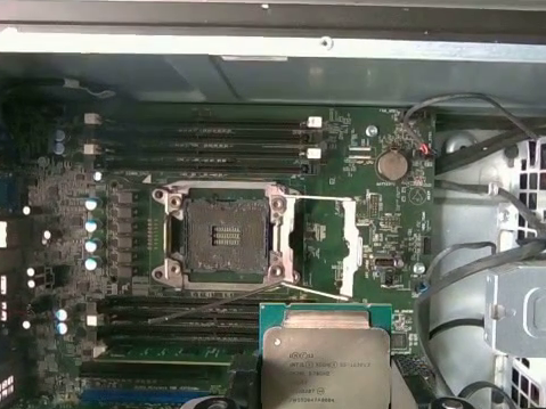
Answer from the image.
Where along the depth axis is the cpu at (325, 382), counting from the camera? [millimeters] 146 mm.
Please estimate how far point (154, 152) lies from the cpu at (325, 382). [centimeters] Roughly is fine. 22 cm.
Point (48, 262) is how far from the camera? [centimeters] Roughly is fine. 33 cm.
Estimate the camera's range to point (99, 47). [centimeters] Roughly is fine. 17 cm.
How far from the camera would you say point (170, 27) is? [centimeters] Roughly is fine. 17 cm.
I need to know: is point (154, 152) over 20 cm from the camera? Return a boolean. True
